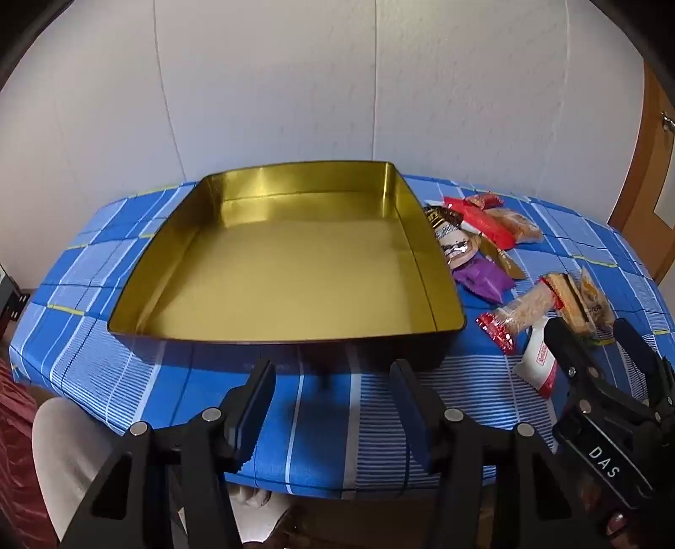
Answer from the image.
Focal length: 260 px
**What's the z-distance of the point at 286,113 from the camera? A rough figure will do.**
14 in

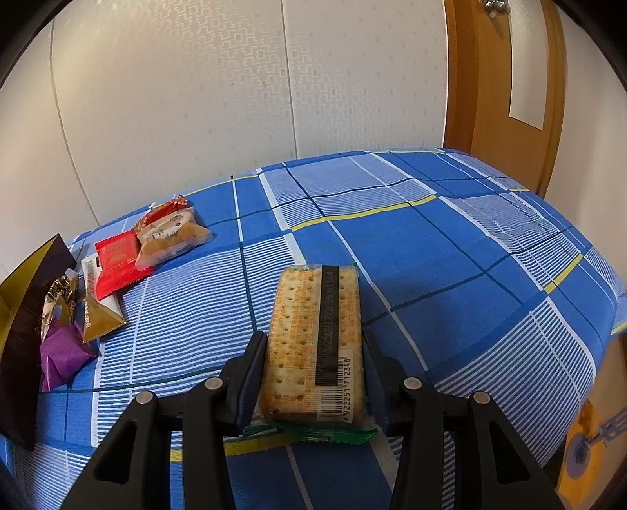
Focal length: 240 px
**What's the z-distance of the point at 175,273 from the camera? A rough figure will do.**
7 in

